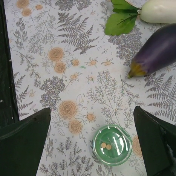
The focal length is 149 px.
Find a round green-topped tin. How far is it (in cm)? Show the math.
Position in the image: (112, 145)
Endpoints: (98, 131), (126, 159)
Size in the image = √((126 − 98)² + (159 − 131)²) = 40 px
Actual size ≈ 7.3 cm
Distance from the camera = focal length × actual size ÷ size in the image = 149 × 7.3 ÷ 40 = 27.2 cm
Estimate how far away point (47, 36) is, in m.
0.39
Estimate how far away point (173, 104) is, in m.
0.32
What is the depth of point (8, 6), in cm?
43.6
